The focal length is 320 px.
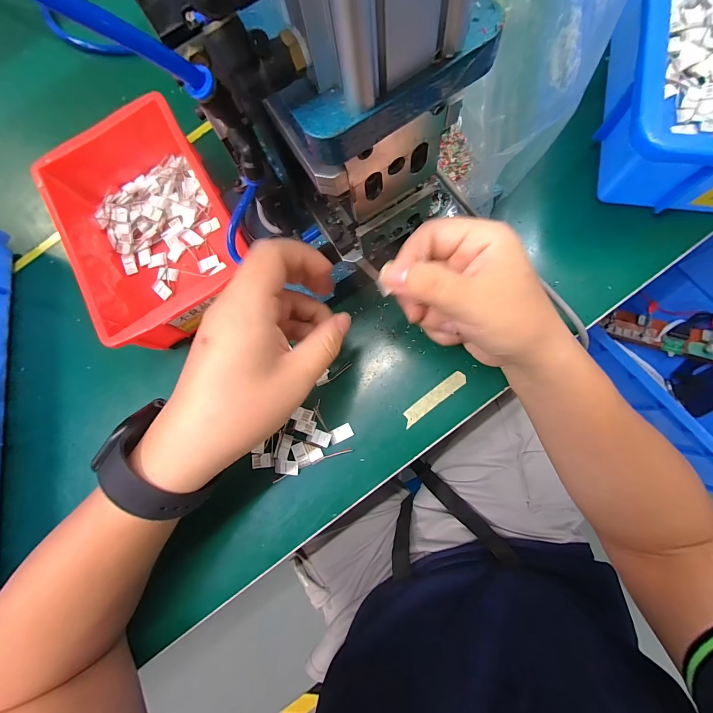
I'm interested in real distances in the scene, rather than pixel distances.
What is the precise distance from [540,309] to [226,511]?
0.29 meters

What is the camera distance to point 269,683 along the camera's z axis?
859 millimetres

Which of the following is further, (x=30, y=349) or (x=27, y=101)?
(x=27, y=101)

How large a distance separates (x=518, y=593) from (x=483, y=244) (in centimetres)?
34.1

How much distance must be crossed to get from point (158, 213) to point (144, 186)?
39 mm

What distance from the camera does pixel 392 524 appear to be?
1.543 feet

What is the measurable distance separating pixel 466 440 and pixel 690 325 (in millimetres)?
652

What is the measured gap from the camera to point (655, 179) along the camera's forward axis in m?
0.24

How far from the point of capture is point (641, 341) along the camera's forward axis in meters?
0.72

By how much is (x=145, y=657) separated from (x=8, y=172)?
1.664 ft

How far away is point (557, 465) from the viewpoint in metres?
0.28

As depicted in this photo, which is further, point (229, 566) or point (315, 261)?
point (229, 566)

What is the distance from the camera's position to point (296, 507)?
27.5cm

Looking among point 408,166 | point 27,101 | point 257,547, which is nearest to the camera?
point 408,166

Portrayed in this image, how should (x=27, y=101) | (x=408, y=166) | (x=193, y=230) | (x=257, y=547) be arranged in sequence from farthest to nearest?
(x=27, y=101), (x=193, y=230), (x=257, y=547), (x=408, y=166)

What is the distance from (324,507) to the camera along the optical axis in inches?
10.64

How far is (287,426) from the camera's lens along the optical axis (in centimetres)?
27.8

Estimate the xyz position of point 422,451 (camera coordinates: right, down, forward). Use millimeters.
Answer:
(55, 78, 269)

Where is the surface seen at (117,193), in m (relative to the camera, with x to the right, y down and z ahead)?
(-0.243, -0.166, 0.331)

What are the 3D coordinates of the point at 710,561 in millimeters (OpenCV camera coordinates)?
(254, 147, 234)

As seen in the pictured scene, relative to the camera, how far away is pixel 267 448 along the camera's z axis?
0.917 ft

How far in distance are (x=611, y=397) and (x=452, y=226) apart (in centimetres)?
16.5

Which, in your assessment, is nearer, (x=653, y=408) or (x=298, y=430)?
(x=298, y=430)
